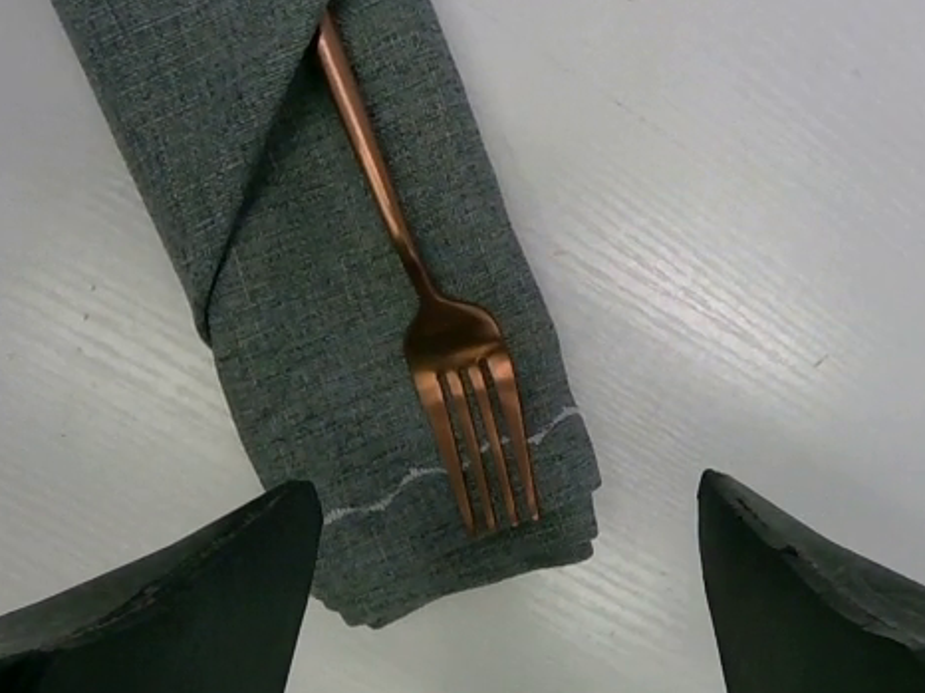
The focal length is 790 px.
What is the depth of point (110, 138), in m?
0.21
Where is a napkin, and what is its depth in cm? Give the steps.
Position in the image: (187, 10)
Endpoints: (183, 286), (486, 155)
Span in the image = √((486 - 183)² + (286 - 155)²) = 330 px
True span ≈ 8.3 cm
Distance = focal length × true span / span in the image = 790 × 8.3 / 330 = 19.9 cm
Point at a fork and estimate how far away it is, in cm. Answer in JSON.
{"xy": [457, 348], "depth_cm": 20.7}
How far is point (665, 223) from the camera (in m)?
0.23
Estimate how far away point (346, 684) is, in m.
0.24
